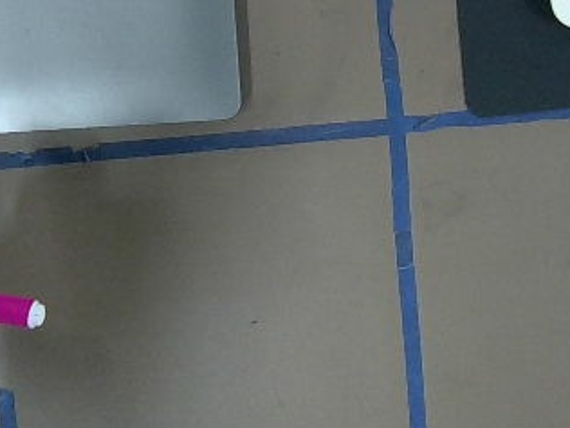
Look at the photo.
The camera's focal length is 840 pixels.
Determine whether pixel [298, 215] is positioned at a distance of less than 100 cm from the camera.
yes
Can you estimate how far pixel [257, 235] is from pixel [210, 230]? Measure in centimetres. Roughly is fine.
approximately 3 cm
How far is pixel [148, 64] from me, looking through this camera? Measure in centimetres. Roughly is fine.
approximately 48 cm
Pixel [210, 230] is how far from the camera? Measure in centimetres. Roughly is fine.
approximately 50 cm
